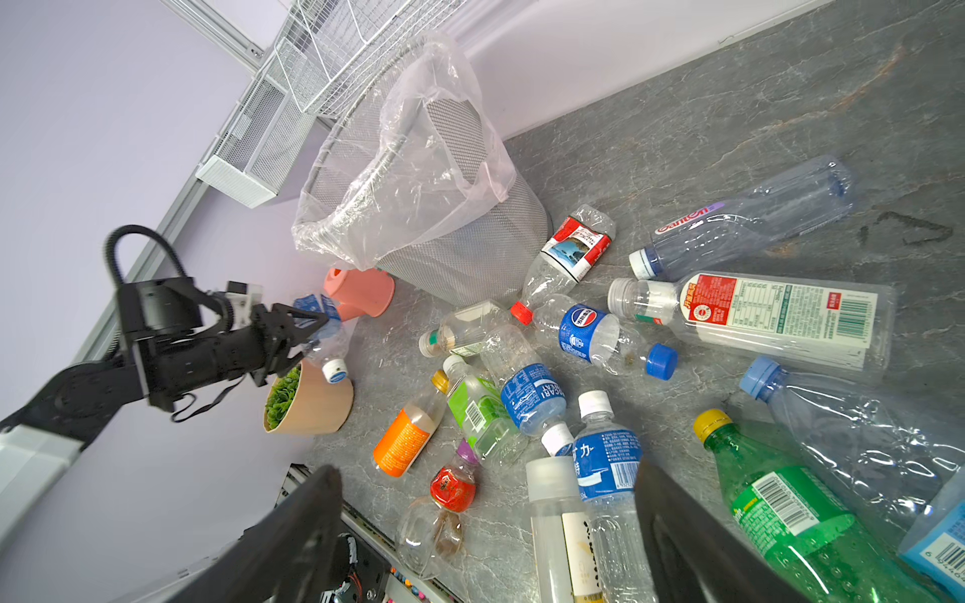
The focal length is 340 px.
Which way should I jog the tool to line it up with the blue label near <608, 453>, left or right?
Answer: Right, no doubt.
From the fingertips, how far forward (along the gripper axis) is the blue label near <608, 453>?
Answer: I'd say 5.7 inches.
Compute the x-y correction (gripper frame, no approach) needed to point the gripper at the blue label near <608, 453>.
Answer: You'd move 4.3 inches right and 6.6 inches down.
